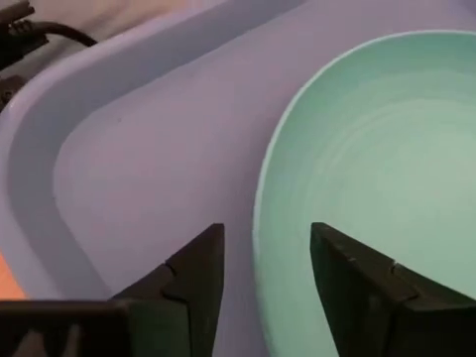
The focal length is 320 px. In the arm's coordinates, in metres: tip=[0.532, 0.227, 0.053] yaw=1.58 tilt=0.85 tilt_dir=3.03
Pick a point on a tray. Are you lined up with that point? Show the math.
Tray: at (129, 139)
Spot straight below the gripper: (259, 245)
Error right in the picture ≈ -0.062 m
Error up in the picture ≈ 0.065 m
Picture right, in the arm's axes = (cos(yaw), sin(yaw)) = (cos(1.58), sin(1.58)) = (-0.009, 1.000)
Picture up, in the arm's axes = (-sin(yaw), cos(yaw)) = (-1.000, -0.009)
Move = error right · picture right + error up · picture up = -0.062 · (-0.009, 1.000) + 0.065 · (-1.000, -0.009) = (-0.064, -0.063) m
Goal = tip + move = (0.532, 0.227) + (-0.064, -0.063) = (0.468, 0.164) m
Length of the move = √((-0.064)² + (-0.063)²) = 0.090 m
Lined up (within 0.02 m)? 0.090 ≥ 0.02, so no
